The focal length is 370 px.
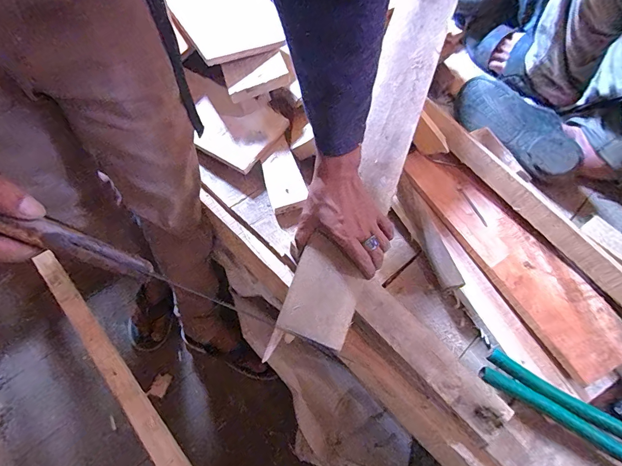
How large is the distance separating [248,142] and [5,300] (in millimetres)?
796

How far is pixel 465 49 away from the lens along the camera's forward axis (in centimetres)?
94.7

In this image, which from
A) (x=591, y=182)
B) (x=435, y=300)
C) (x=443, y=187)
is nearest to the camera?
(x=435, y=300)

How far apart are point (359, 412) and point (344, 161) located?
1.906ft

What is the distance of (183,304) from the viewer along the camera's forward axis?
0.89 meters

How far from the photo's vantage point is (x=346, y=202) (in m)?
0.46

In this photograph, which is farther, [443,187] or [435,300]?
[443,187]

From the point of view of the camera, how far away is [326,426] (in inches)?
29.02

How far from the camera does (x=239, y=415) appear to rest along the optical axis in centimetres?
83.2

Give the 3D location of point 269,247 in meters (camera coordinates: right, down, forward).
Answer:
(-0.069, 0.025, 0.600)

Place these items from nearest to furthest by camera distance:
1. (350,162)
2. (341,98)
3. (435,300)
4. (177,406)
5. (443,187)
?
(341,98) < (350,162) < (435,300) < (443,187) < (177,406)

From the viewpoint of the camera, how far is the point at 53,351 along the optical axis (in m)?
0.88

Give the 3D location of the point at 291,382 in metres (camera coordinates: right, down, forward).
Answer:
(-0.040, 0.304, 0.732)

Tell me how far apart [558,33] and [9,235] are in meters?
0.89

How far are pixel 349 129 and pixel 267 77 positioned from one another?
0.904ft

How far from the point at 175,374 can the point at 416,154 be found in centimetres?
73.5

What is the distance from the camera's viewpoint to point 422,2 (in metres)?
0.62

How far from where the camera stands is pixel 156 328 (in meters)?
0.90

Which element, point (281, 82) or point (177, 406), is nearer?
point (281, 82)

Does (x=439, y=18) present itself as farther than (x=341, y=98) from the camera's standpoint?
Yes

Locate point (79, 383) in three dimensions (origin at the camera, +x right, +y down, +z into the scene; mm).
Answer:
(-568, 368, 852)

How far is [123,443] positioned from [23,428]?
22.7cm

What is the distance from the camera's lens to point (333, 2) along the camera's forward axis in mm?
345
